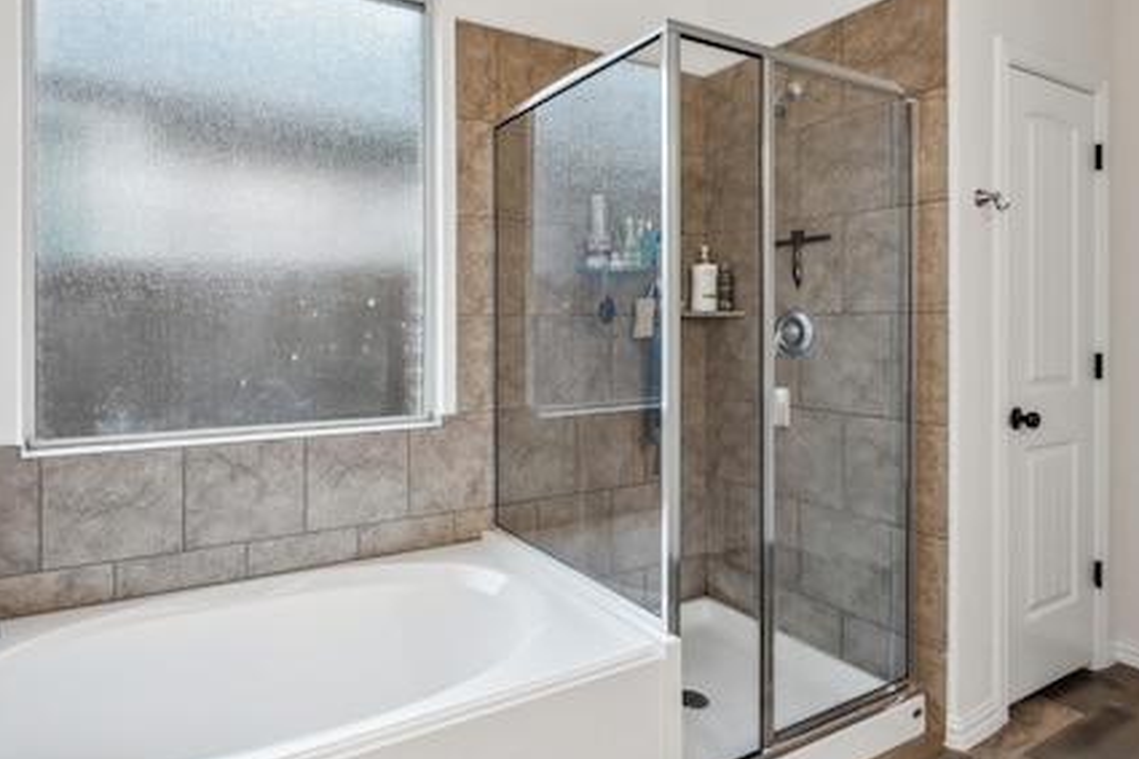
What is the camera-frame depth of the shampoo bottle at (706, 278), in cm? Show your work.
Opposite edges: (705, 244), (704, 312)
True size across the view ~ 18.1 cm
Size in the image = sqrt((705 - 704)**2 + (312 - 244)**2) = 68 px
Focal length ~ 680 px
Depth = focal length * true size / size in the image = 680 * 18.1 / 68 = 181.0 cm
